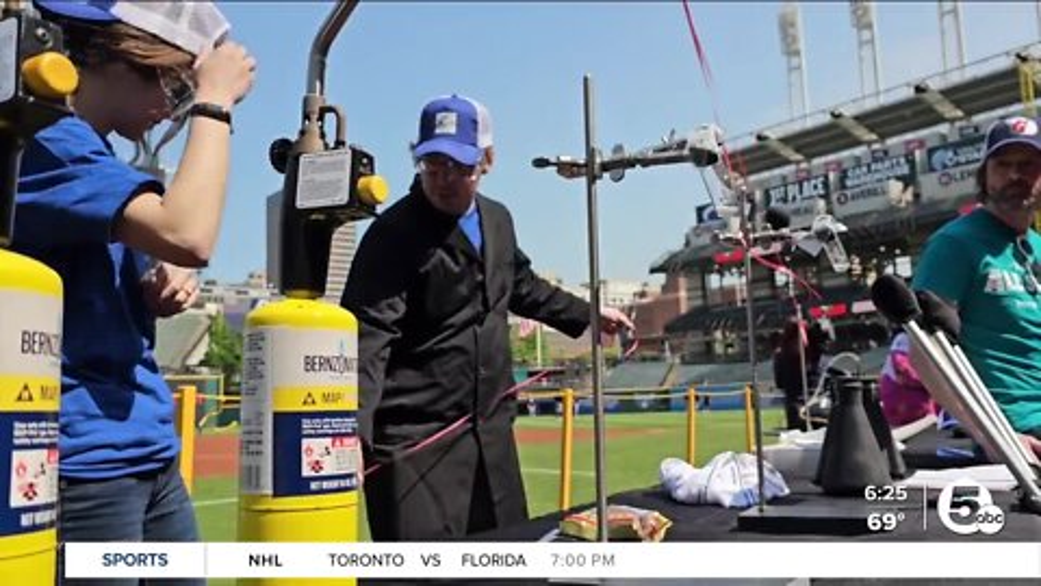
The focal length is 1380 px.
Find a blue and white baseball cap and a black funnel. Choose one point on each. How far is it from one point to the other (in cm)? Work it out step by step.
Blue and white baseball cap: pixel (454, 129), depth ≈ 359.0 cm
Black funnel: pixel (851, 446), depth ≈ 334.9 cm
Difference across the image ≈ 126.1 cm
Depth difference = 359.0 - 334.9 = 24.1 cm
Straight-line distance = √(difference across the image² + depth difference²) = √(126.1² + 24.1²) = 128.4 cm
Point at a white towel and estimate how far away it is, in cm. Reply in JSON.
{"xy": [723, 480], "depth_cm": 329.9}
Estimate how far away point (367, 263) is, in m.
3.508
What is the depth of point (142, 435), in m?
2.598
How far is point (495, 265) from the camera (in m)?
3.775
